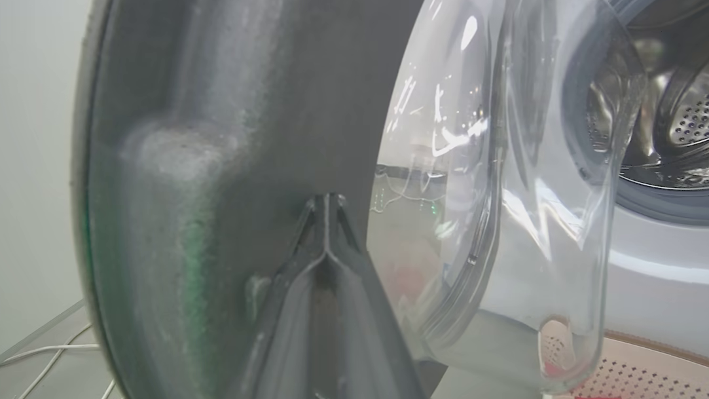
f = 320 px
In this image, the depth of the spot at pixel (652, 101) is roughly 42 cm.
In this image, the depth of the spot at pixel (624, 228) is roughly 48 cm.
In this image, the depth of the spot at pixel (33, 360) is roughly 69 cm.
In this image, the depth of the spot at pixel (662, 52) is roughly 38 cm.
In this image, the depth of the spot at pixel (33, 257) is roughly 69 cm.
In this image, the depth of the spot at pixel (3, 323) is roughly 67 cm.
